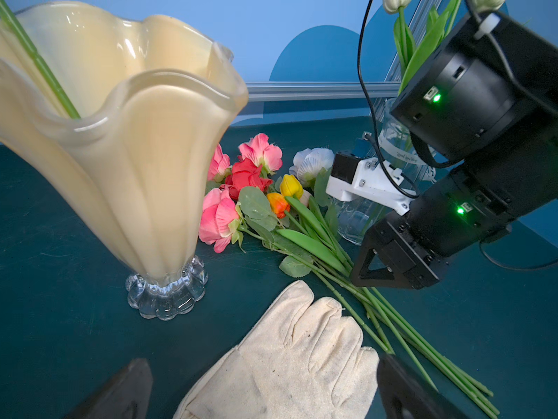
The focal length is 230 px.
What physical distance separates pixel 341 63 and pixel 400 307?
0.569 meters

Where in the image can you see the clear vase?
(355, 217)

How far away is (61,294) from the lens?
9.13 inches

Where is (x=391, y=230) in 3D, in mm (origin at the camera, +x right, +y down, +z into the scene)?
(100, 18, 216)

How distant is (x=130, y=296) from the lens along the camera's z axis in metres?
0.239

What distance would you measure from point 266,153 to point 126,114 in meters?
0.335

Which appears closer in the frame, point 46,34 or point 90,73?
point 46,34

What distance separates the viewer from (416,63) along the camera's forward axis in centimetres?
28.1

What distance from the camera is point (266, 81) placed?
55.7cm

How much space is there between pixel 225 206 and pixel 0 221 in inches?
10.97

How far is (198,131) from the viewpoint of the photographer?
119 mm

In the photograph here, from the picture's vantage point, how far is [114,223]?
0.143 meters

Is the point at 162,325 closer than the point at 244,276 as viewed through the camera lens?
Yes

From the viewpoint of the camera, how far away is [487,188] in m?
0.174

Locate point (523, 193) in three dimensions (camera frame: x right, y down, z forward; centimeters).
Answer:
(15.6, -0.9, 16.1)

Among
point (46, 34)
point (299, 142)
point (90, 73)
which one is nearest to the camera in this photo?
point (46, 34)

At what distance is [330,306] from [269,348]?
90mm

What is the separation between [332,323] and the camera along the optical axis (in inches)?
10.59
